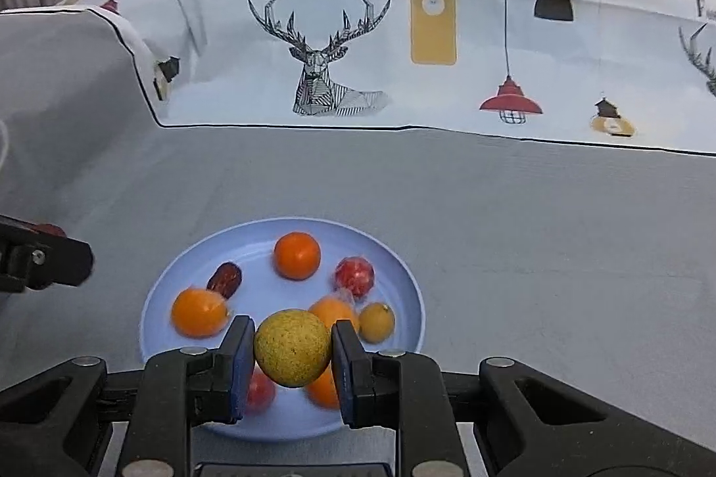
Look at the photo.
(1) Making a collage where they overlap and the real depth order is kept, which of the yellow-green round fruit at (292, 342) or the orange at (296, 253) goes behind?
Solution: The orange
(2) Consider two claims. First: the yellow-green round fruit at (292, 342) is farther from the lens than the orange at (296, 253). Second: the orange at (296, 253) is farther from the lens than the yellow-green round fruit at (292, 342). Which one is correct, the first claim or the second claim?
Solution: The second claim
